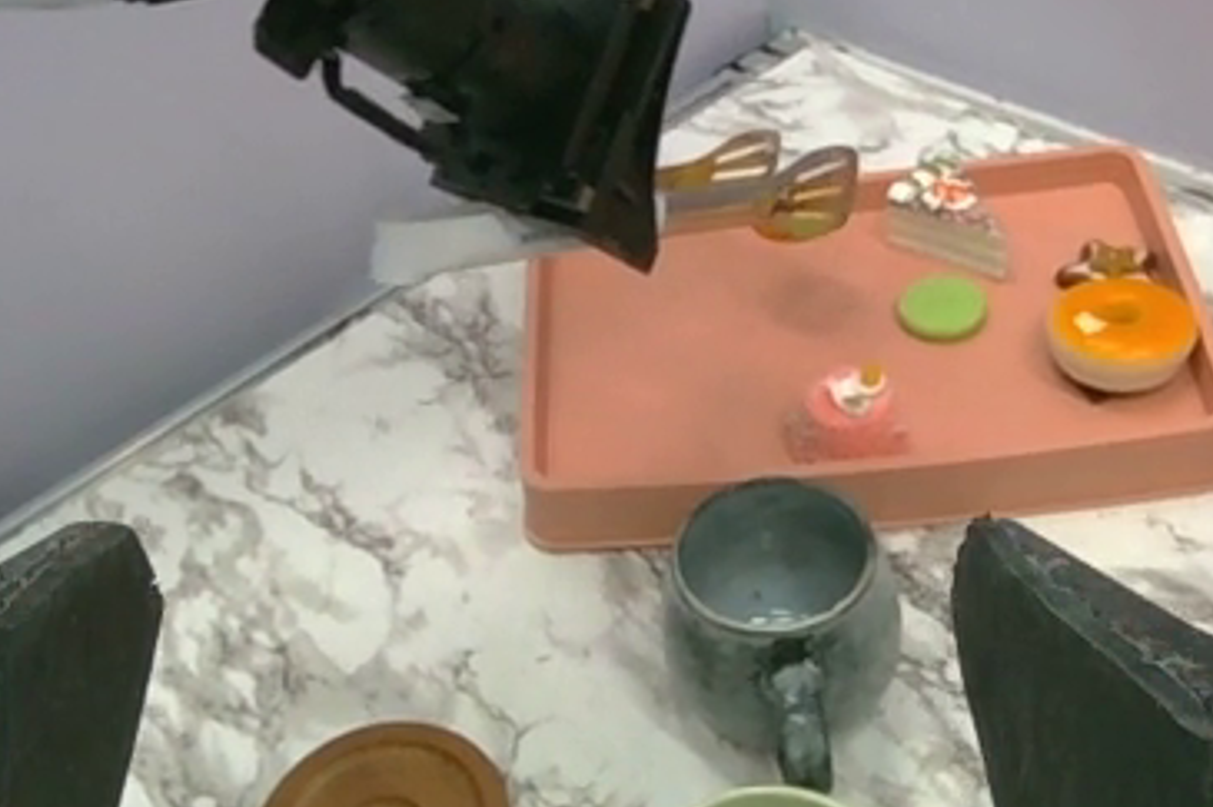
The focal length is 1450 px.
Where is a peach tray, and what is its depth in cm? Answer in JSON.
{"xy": [679, 350], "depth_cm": 76.4}
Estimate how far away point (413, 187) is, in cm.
91.3
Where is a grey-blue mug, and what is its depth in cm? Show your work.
Position in the image: (779, 576)
Edges: (715, 731), (844, 499)
Size in pixels = sqrt((844 - 715)**2 + (731 - 499)**2) = 265 px
True size ~ 10.5 cm
Depth = focal length * true size / size in pixels = 1450 * 10.5 / 265 = 57.5 cm
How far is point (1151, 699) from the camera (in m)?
0.096
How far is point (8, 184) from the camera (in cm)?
74.0
